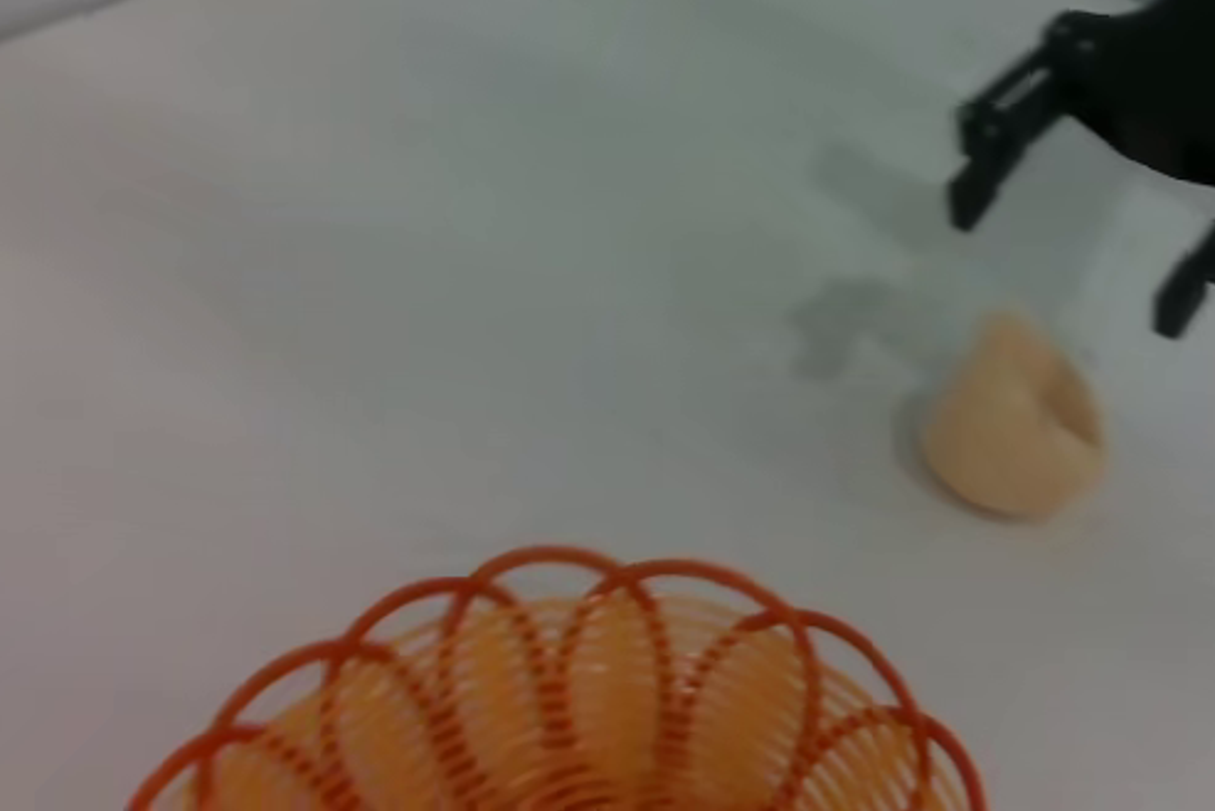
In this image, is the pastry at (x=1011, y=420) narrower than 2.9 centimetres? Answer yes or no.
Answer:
No
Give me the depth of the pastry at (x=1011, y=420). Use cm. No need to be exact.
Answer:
42 centimetres
